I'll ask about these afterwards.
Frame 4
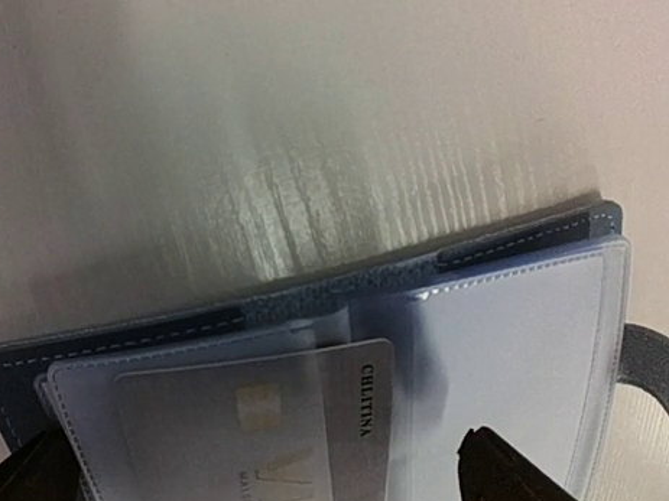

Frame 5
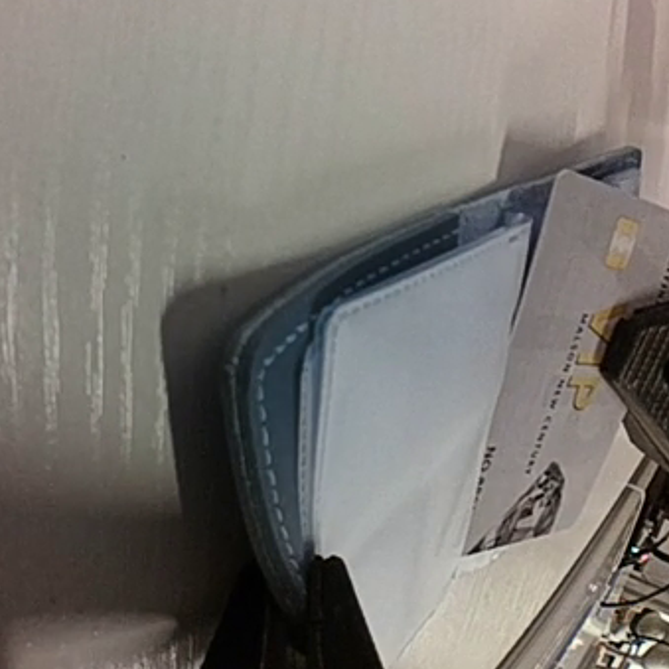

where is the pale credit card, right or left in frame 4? Left
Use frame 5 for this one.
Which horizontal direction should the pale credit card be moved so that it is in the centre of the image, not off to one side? Left
